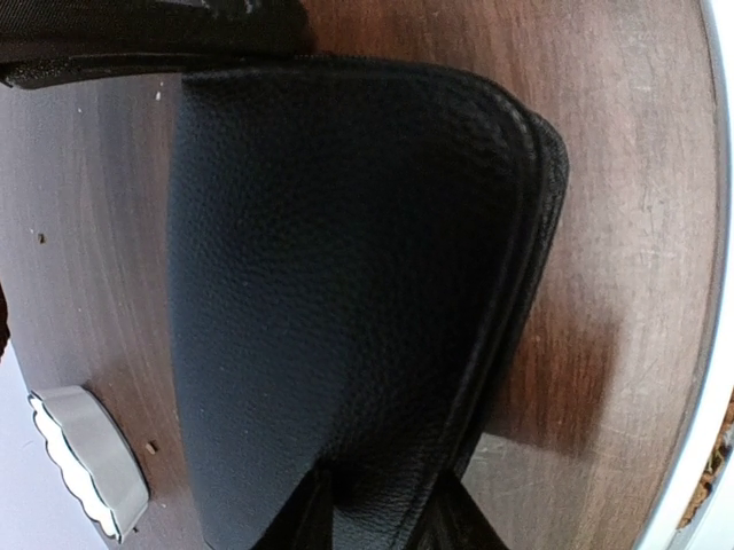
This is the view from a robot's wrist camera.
distance camera to the flat black grained case near (344, 287) (cm) = 7.9
the point at (145, 109) depth from viewpoint (cm) = 13.6
camera range to the point at (627, 67) (cm) = 6.7
